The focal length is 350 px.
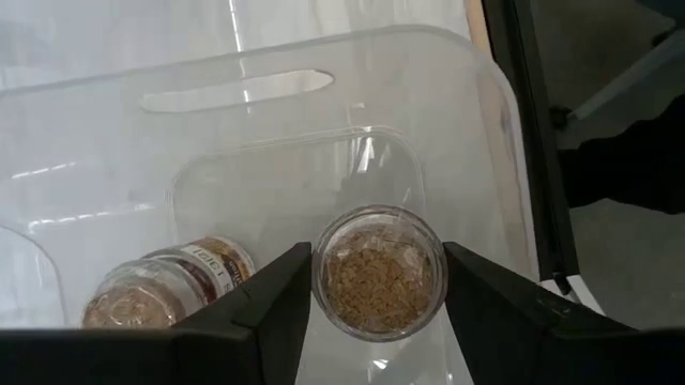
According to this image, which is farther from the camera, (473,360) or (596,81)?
(596,81)

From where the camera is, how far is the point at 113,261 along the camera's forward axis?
165mm

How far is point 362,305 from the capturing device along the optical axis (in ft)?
0.29

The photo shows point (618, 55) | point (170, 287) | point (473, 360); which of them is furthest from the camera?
point (618, 55)

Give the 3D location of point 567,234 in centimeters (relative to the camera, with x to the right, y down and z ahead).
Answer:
(10.0, 1.7, 15.4)

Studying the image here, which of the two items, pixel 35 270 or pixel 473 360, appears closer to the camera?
pixel 473 360

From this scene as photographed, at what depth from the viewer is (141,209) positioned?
163 mm

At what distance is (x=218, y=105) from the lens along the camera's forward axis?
0.16m

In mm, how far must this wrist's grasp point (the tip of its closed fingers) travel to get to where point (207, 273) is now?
63

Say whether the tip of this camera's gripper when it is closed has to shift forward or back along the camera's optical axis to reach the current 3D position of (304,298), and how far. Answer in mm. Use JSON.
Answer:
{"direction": "back", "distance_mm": 18}

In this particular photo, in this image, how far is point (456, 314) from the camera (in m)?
0.09

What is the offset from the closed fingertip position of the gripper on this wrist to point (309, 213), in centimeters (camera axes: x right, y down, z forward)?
(-2.6, -1.1, 5.0)

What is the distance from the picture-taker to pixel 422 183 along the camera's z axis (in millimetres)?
157

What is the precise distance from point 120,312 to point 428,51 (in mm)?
152

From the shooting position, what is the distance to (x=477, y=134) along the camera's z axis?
155 millimetres

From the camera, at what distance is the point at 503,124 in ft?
0.51

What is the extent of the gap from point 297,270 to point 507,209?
112 mm

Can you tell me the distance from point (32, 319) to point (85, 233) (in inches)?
2.00

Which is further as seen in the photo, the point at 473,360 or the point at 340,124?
the point at 340,124

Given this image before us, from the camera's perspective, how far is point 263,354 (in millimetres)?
62

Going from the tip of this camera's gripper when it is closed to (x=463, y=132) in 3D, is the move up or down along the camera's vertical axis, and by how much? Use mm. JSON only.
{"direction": "up", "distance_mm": 48}

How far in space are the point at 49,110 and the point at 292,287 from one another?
0.542 feet

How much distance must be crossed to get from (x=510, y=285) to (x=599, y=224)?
11.2 centimetres

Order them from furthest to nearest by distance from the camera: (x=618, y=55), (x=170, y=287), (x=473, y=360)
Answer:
(x=618, y=55) → (x=170, y=287) → (x=473, y=360)

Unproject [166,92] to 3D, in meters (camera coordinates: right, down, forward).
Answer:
(-0.083, -0.048, 0.160)

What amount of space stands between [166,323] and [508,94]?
0.522 feet

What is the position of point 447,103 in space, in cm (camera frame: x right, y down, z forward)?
(4.6, -4.2, 15.5)
